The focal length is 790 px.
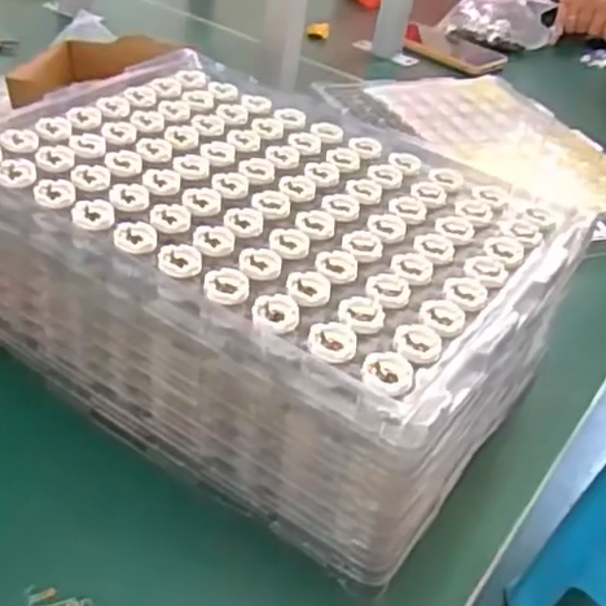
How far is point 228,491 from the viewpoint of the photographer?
0.429 meters

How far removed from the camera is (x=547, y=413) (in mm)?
548

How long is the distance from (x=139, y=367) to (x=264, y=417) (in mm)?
85

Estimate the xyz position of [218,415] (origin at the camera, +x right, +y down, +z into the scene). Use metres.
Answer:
(-0.044, 0.057, 0.406)

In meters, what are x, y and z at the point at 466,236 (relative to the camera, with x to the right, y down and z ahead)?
(0.096, -0.040, 0.474)

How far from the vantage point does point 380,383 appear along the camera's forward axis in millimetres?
365

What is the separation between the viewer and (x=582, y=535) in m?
1.199

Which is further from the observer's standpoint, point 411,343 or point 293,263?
point 293,263

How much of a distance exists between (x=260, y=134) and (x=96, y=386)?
21.1 cm

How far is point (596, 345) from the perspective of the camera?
0.613 m

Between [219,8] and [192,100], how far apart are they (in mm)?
687

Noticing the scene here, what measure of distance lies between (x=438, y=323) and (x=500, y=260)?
78 millimetres

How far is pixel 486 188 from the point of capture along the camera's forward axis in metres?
0.530

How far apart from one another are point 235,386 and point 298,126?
0.829 ft

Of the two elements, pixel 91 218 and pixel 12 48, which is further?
pixel 12 48

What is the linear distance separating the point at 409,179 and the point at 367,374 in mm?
199

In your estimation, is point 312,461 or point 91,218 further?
point 91,218

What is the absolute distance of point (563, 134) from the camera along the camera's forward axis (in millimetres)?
871

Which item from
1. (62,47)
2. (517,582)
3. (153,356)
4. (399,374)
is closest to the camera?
(399,374)

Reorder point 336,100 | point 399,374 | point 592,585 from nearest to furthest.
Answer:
point 399,374, point 336,100, point 592,585

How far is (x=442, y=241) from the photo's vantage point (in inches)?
18.36

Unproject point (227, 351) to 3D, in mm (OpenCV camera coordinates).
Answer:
(-37, 23, 379)

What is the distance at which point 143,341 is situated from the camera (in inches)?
16.37
